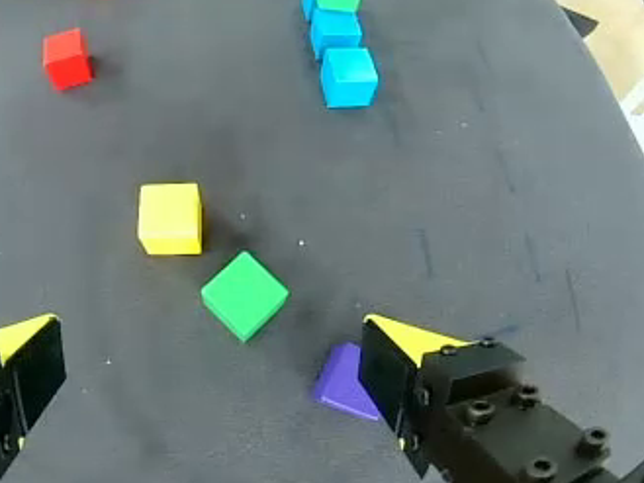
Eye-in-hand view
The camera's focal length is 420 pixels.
Tell me if the purple cube @ (345, 382) is beyond 30 cm from the camera. (yes/no)
no
What's the depth to the spot at (417, 280)?
24.1 cm
Between the spot at (384, 460) and the spot at (222, 135), what's closest to the camera?
the spot at (384, 460)
Distance from camera: which is greater, the spot at (343, 419) or the spot at (183, 147)?
the spot at (183, 147)
What's the distance from my viewpoint to the spot at (30, 462)?
16.3 cm
What's the distance to the spot at (184, 216) from the camera position?
19.7 cm
